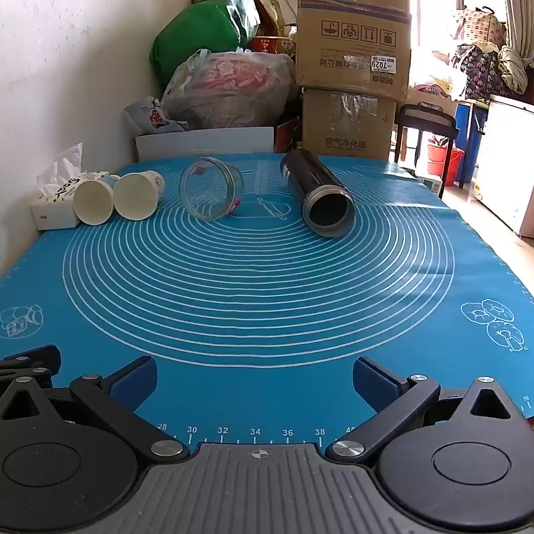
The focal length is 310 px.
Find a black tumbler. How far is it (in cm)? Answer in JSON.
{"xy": [327, 204], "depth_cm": 34.0}
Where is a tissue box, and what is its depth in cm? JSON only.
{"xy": [51, 212], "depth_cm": 38.4}
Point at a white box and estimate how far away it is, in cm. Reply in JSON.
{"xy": [250, 139], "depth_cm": 67.3}
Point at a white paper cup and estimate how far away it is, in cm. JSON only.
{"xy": [138, 192], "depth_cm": 39.1}
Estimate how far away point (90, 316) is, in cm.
25.4
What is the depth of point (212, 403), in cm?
18.8
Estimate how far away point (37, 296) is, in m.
0.277
